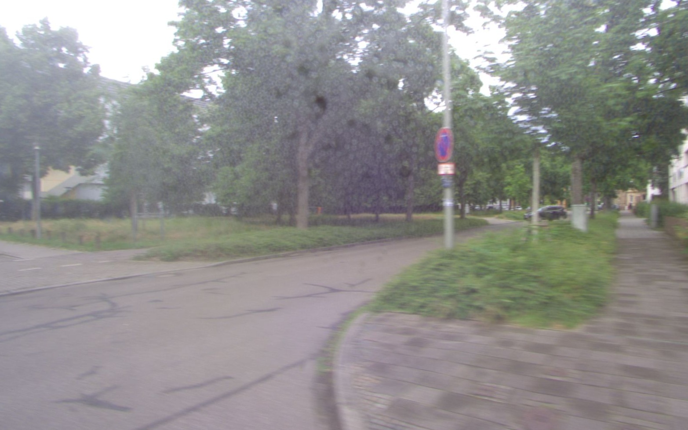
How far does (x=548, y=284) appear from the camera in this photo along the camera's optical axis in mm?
5480

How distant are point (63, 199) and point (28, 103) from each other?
49.6 feet

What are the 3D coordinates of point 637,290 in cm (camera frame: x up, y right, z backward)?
(-123, 496, -704)

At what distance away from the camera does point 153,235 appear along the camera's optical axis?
63.5 ft

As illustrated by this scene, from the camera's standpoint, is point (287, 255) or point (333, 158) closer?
point (287, 255)

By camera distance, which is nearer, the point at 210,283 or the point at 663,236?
the point at 210,283

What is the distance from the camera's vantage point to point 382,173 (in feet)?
126

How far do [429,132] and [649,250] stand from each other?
18618 millimetres

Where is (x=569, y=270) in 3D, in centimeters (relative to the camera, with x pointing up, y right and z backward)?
(-72, 306, -569)

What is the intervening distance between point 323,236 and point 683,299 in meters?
13.2

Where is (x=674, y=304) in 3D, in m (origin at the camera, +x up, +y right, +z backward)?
(-1.24, 4.76, -5.95)

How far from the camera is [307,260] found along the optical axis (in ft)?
44.4

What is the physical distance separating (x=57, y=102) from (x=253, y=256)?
64.0 ft

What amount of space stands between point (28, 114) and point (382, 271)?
24.3 metres

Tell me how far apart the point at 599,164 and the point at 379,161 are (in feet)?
47.9

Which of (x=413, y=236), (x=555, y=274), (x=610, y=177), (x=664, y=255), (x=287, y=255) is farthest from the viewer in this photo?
(x=610, y=177)

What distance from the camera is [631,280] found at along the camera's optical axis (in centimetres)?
807

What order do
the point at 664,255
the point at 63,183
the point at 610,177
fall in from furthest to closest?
the point at 63,183
the point at 610,177
the point at 664,255

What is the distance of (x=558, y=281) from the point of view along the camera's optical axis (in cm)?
547

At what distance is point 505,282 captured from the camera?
578 cm

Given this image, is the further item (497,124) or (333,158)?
(333,158)

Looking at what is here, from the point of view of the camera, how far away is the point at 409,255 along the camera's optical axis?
14.3 m

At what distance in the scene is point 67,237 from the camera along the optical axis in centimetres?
1854
